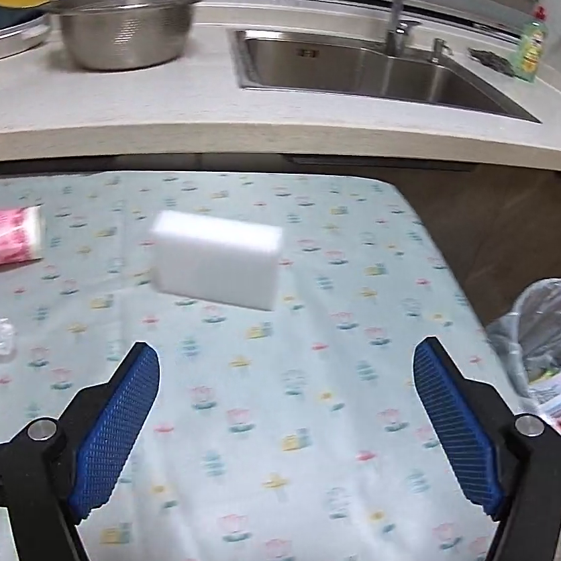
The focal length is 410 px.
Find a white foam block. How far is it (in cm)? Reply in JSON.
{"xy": [219, 267], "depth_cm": 31.5}
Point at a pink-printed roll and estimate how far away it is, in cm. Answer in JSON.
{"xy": [1, 237], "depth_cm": 31.9}
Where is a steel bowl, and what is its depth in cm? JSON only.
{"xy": [128, 25], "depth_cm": 53.3}
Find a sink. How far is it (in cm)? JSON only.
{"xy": [383, 72], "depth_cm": 92.7}
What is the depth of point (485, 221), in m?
0.669
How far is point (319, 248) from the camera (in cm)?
41.2
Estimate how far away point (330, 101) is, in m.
0.555
